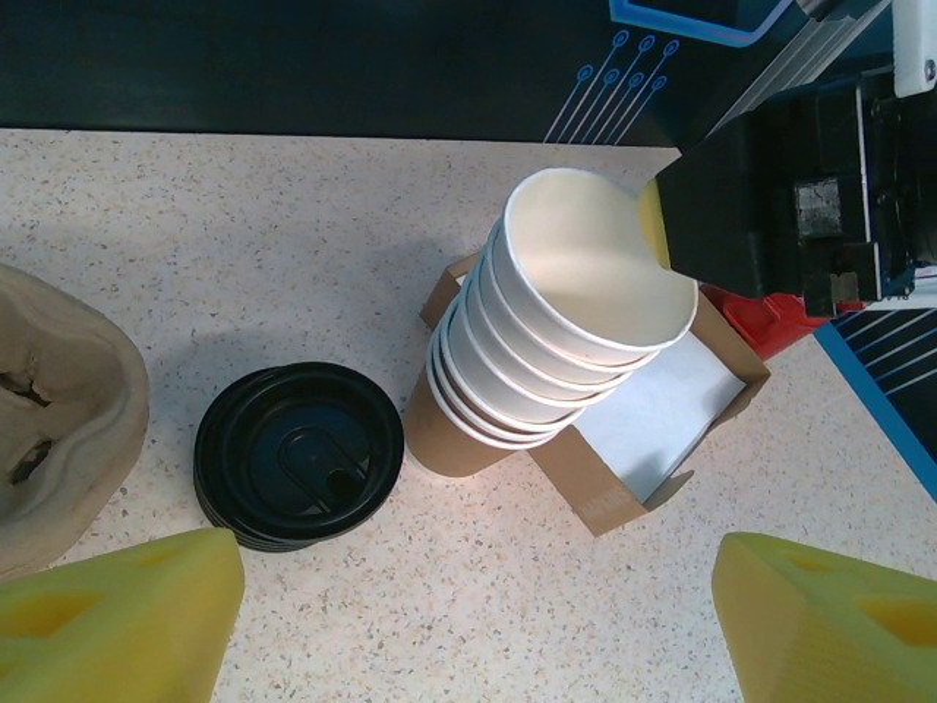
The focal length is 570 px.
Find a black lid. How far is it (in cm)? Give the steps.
Position in the image: (300, 440)
Endpoints: (195, 471), (401, 440)
Apparent span = sqrt((401 - 195)**2 + (471 - 440)**2) = 208 px
True span ~ 9.6 cm
Depth = focal length * true span / apparent span = 570 * 9.6 / 208 = 26.3 cm
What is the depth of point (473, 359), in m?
0.256
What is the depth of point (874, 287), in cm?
15.3
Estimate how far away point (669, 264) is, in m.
0.213
